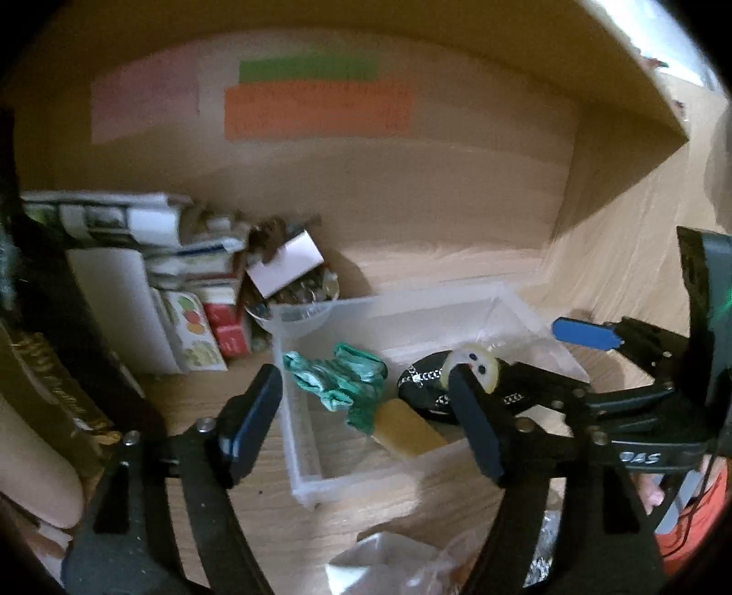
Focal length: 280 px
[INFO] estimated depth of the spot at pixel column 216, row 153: 9.7 in
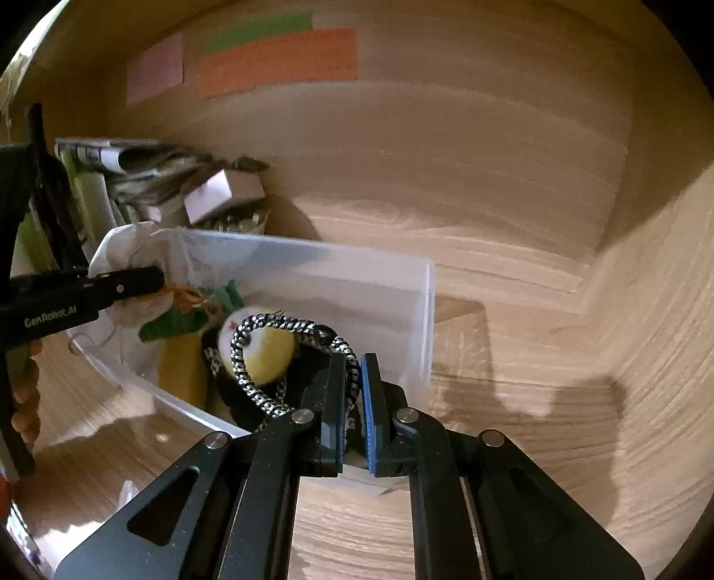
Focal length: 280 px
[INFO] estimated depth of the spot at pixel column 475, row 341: 9.2 in
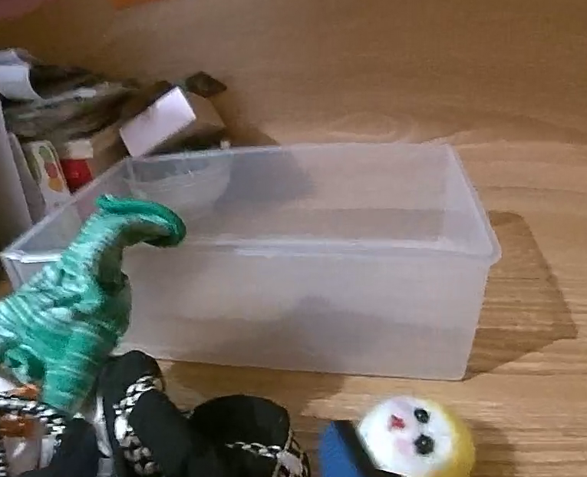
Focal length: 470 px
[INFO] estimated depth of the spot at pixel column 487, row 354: 9.4 in
